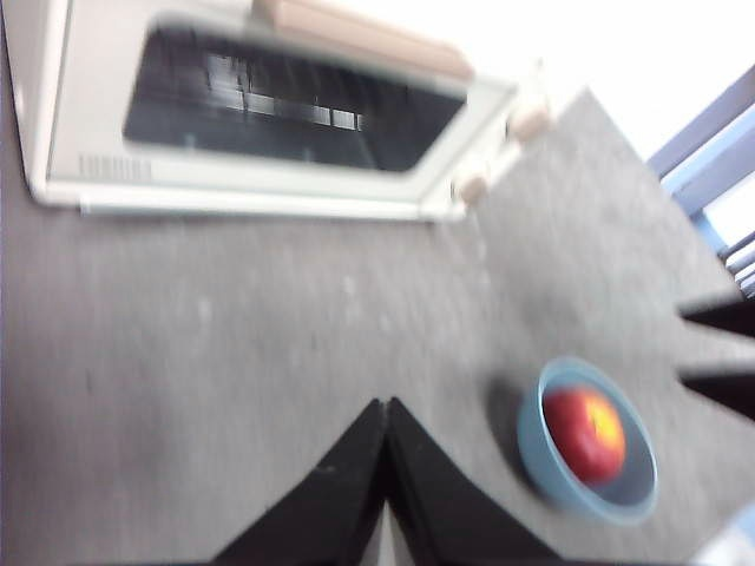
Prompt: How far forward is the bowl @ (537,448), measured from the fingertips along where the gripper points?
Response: ~231 millimetres

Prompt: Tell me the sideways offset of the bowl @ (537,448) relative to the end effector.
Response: right by 112 millimetres

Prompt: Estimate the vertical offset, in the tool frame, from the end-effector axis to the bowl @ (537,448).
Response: down by 187 millimetres

